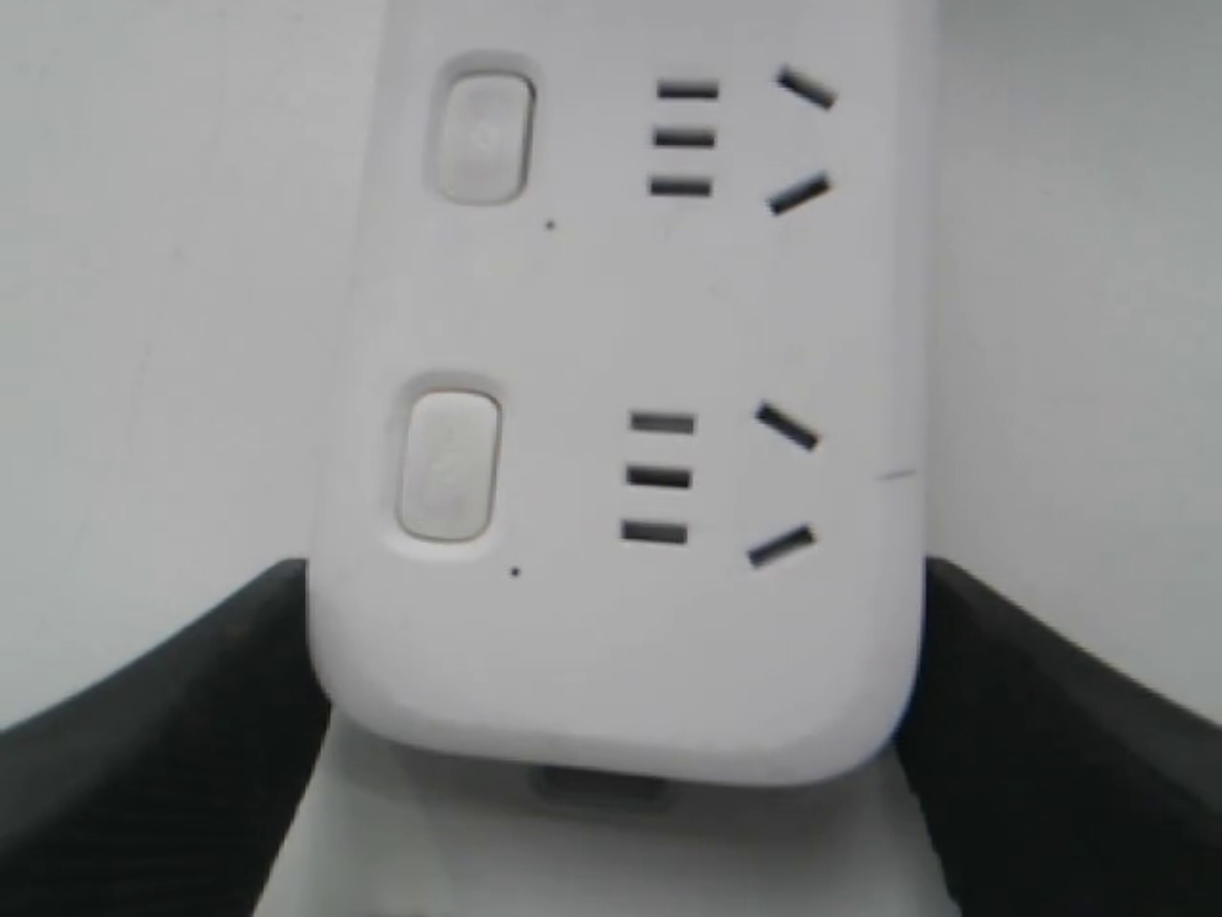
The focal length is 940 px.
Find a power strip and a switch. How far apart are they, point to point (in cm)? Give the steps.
Power strip: at (617, 543), depth ≈ 10.4 cm
Switch: at (451, 425), depth ≈ 11.0 cm
Gap across the image ≈ 2.3 cm
Depth gap = 11.0 − 10.4 = 0.6 cm
Straight-line distance = √(gap across the image² + depth gap²) = √(2.3² + 0.6²) = 2.4 cm
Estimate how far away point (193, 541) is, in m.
0.142
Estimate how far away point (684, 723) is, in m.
0.099
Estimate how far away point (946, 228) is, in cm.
14.1
